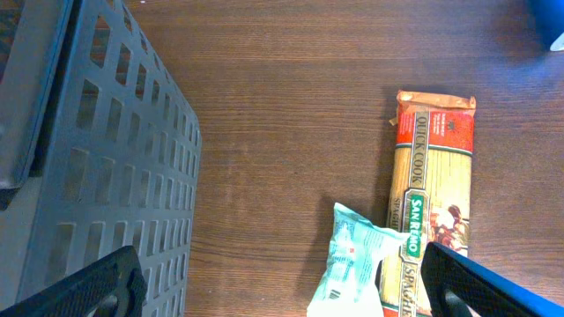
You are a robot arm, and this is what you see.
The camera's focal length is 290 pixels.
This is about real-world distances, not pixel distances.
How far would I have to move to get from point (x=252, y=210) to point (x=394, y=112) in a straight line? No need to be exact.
225 millimetres
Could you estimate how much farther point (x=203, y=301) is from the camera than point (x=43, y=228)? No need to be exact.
224 millimetres
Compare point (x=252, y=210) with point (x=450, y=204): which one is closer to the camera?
point (x=450, y=204)
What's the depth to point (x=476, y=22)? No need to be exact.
392 millimetres
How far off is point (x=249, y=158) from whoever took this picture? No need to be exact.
377 millimetres
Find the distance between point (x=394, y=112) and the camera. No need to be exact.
375 millimetres
